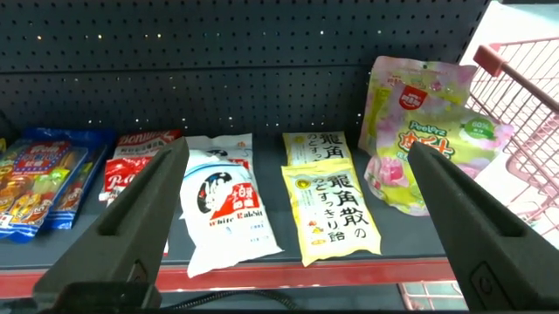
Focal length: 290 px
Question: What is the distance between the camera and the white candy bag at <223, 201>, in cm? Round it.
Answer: 44 centimeters.

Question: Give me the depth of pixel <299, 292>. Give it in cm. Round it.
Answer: 77 centimeters.

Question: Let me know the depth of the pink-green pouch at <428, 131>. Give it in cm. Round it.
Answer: 41 centimeters.

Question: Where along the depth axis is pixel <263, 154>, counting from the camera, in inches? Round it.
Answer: 23 inches.

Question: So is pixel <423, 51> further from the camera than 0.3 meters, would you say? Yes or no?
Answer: Yes.

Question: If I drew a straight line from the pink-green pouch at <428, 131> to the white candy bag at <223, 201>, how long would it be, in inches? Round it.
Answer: 13 inches.

